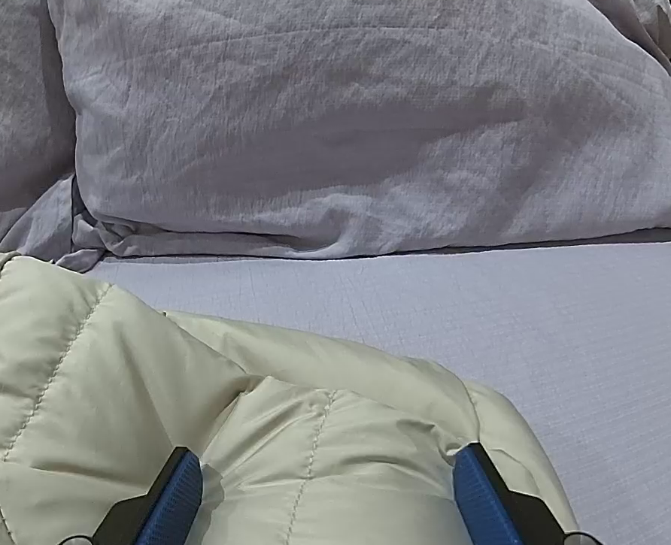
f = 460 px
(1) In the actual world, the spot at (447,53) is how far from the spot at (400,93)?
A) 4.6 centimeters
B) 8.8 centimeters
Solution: A
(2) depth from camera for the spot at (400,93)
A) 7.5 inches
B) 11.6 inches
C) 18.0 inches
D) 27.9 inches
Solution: B
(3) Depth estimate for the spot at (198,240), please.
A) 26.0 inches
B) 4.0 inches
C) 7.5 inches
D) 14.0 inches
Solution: D
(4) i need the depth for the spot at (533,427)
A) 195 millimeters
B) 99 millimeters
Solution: A
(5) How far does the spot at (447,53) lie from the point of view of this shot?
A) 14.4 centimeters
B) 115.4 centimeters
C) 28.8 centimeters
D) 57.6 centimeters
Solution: C
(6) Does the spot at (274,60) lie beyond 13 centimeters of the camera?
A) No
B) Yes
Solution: B
